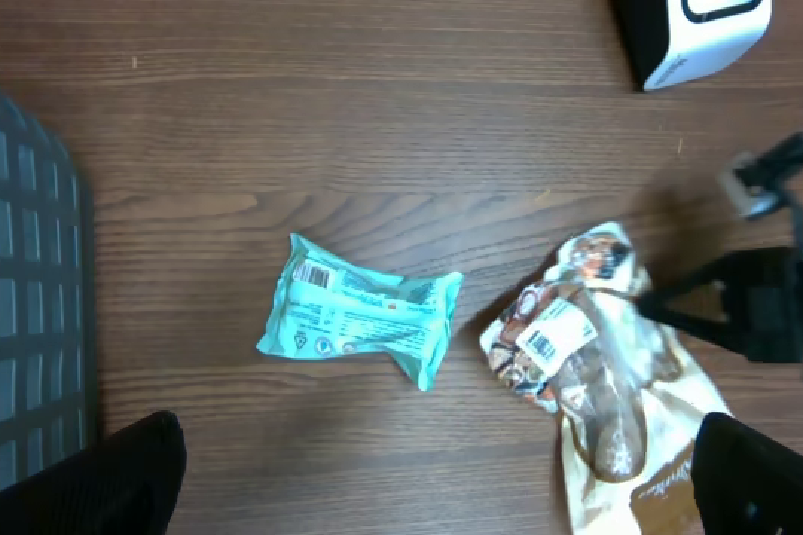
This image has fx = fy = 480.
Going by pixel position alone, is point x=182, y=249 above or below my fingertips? above
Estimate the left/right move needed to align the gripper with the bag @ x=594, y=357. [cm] 12.4 centimetres to the right
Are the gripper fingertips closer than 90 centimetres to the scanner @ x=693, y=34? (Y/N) Y
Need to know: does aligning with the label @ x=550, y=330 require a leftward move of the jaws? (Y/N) N
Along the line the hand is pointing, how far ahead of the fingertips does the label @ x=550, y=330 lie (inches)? 9.1 inches
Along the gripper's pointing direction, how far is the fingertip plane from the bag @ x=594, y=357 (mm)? 231 millimetres
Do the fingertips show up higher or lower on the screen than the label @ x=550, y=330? lower
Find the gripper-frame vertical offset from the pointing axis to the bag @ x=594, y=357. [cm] 15.1 centimetres down
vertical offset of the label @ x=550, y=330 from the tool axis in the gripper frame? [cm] 12.6 centimetres down
